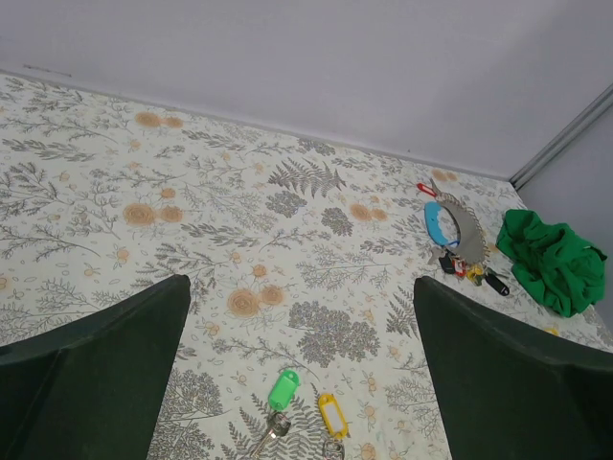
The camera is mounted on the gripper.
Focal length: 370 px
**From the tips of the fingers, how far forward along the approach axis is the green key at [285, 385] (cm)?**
5.6 cm.

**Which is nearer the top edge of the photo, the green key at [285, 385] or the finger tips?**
The finger tips are nearer the top of the photo than the green key at [285, 385].

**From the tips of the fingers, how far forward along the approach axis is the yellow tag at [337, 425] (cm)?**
1.8 cm.

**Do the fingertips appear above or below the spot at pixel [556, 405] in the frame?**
In the frame, the fingertips are above the spot at pixel [556, 405].

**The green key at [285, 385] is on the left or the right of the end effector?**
From what I can see, left.

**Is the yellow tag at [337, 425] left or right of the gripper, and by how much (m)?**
From here, 0.035 m right.

